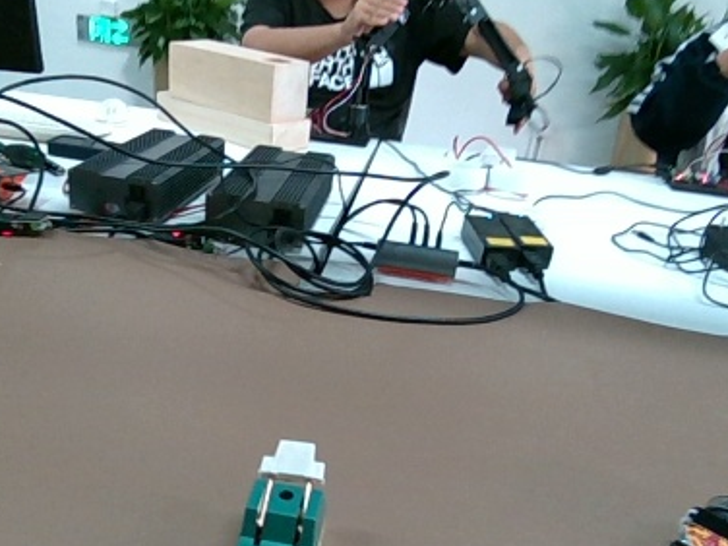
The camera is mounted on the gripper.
Determine the length of the block at 225,76. Roughly is fine. Say it as you would aloud. -> twenty-five centimetres
Looking at the block at 225,76, how wide is it? Roughly is fine. Say it as you would aloud. -> eleven centimetres
Report the depth value at the block at 225,76. Roughly is fine. Say it as you would aloud. -> one hundred thirty centimetres
